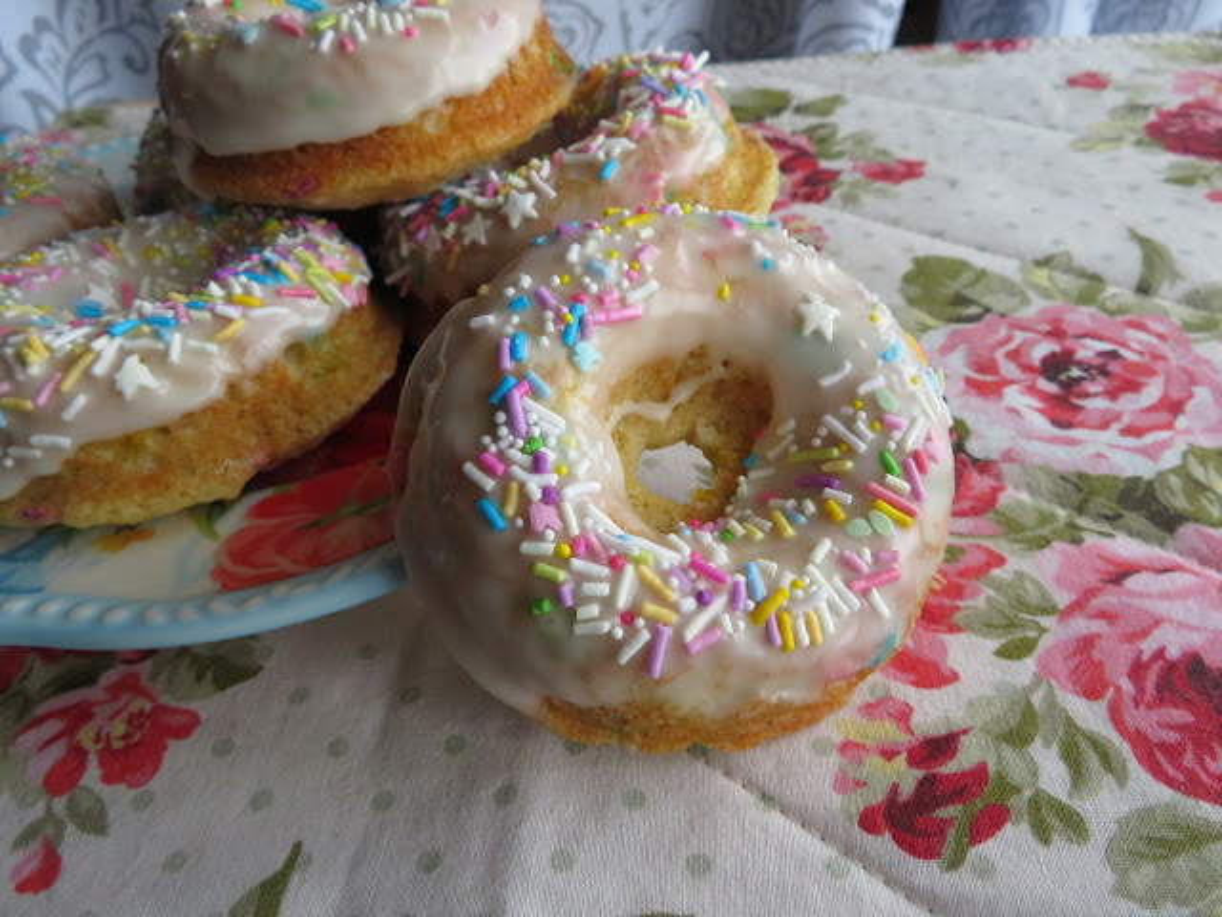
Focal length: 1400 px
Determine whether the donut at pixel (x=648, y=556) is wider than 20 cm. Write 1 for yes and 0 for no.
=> 0
